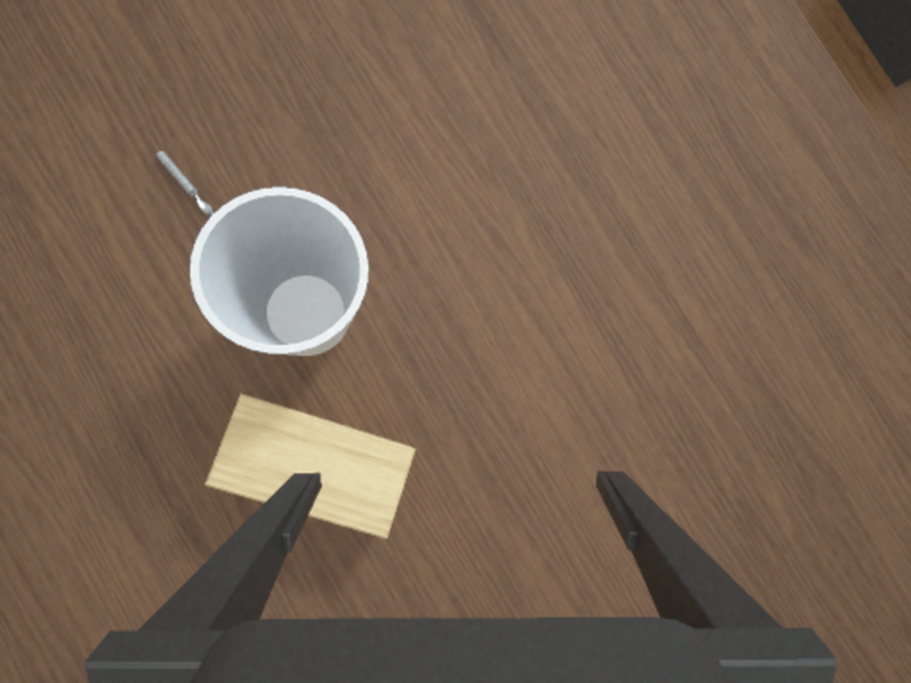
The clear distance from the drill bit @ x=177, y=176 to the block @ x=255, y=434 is 84 mm.
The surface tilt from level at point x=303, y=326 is 0 deg.
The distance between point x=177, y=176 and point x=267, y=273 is 79 mm.
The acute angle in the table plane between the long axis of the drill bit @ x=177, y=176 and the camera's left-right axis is 49 deg.
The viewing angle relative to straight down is 13 deg.
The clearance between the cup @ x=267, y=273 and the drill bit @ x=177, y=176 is 31 mm.
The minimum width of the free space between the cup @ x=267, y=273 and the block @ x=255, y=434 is 23 mm.
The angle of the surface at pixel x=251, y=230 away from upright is 7 deg.
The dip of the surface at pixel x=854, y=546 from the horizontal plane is 0 deg.
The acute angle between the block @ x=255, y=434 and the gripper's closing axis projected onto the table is 18 deg.
